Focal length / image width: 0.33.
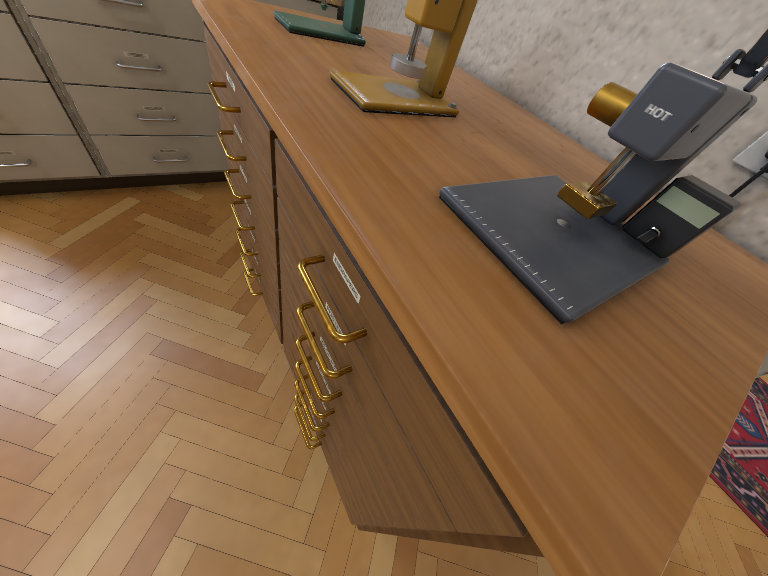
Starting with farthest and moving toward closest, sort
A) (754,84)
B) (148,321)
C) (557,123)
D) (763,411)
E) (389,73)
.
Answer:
1. (763,411)
2. (148,321)
3. (557,123)
4. (389,73)
5. (754,84)

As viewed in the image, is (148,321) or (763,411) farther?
(763,411)

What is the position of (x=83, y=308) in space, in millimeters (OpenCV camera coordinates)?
(-1036, 71, 970)

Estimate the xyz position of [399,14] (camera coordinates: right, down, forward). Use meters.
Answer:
(0.054, -0.948, 0.975)

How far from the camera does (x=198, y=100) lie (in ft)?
3.909

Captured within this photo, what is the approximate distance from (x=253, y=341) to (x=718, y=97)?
3.819 ft

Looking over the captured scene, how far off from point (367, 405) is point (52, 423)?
3.237 feet

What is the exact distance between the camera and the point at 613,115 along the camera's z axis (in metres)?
0.291

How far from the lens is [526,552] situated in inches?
8.22

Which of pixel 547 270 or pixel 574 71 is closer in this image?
pixel 547 270

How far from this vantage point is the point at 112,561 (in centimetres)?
64.6

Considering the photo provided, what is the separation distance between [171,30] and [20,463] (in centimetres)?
140.4

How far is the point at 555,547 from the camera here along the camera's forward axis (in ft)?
0.495

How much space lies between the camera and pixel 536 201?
354 mm

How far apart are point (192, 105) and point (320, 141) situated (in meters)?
1.276

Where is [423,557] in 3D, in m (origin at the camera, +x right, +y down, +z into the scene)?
(0.110, 0.752, 0.785)

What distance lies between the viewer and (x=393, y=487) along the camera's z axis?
14.73 inches

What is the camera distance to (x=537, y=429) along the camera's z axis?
17.8cm

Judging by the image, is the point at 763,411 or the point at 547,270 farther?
the point at 763,411

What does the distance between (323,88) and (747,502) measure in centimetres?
207.6

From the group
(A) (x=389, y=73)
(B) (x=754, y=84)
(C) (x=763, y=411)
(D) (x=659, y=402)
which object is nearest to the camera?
(D) (x=659, y=402)

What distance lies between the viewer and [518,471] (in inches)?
6.33
